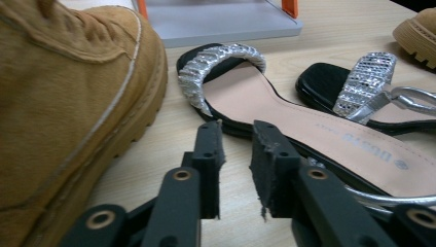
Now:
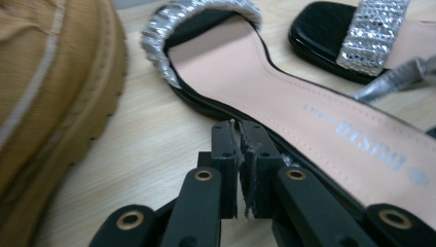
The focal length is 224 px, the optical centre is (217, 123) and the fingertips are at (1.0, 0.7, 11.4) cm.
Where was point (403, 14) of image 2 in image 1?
[386, 81]
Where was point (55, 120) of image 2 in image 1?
[120, 118]
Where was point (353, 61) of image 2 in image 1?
[345, 110]
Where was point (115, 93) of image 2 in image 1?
[156, 108]
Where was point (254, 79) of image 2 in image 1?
[271, 108]
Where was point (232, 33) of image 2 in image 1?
[244, 74]
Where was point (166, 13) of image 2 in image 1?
[204, 60]
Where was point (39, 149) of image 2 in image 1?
[106, 136]
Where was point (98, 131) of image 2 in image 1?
[139, 135]
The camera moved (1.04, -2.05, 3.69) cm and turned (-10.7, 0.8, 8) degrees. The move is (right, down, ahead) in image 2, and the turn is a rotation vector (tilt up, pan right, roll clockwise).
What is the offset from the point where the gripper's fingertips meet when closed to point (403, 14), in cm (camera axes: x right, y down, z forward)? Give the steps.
Match in image 1: (386, 81)
Lens distortion: small
With the camera's turn undone = (386, 81) rotated by (10.7, -0.8, -8) degrees = (381, 12)
Shift in x = 381 - 403 = -22 px
Pixels from centre = 381 - 217 = 164 px
Depth = (focal length * move right - pixels from centre * move ahead) / shift = (224 * 1.04 - 164 * 3.69) / (-22) = (232.96 - 605.16) / (-22) = -372.2 / (-22) = 16.9 cm
Right of the camera: about 14.2 cm
Down from the camera: about -8.3 cm
Offset = (right, down, depth) - fingertips = (14.2, -8.3, 16.9) - (1.0, 0.7, 11.4) = (13.2, -9.0, 5.5) cm
If I closed now, would that point be between the fingertips? no
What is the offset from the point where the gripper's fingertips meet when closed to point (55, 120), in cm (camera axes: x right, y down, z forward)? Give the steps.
Match in image 1: (120, 118)
Lens distortion: small
With the camera's turn undone = (120, 118) rotated by (10.7, -0.8, -8) degrees = (112, 90)
Shift in x = 112 - 55 = 57 px
Pixels from centre = 112 - 217 = -105 px
Depth = (focal length * move right - pixels from centre * move ahead) / shift = (224 * 1.04 - (-105) * 3.69) / 57 = (232.96 - (-387.45)) / 57 = 620.41 / 57 = 10.9 cm
Right of the camera = (x - centre x) * depth / focal length = (55 - 217) * 10.9 / 224 = -7.9 cm
Down from the camera = (y - centre y) * depth / focal length = (120 - 123) * 10.9 / 224 = -0.1 cm
Offset = (right, down, depth) - fingertips = (-7.9, -0.1, 10.9) - (1.0, 0.7, 11.4) = (-8.9, -0.8, -0.5) cm
If I closed now, would that point be between the fingertips? no
